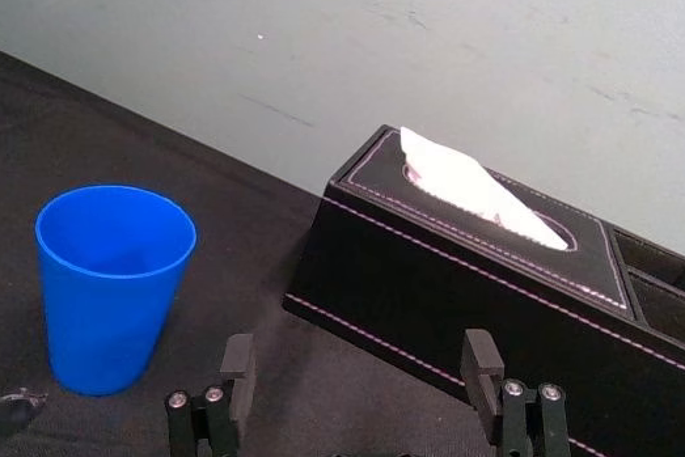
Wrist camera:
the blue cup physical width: 5.4 cm.
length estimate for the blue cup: 9.5 cm.
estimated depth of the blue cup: 19.4 cm.
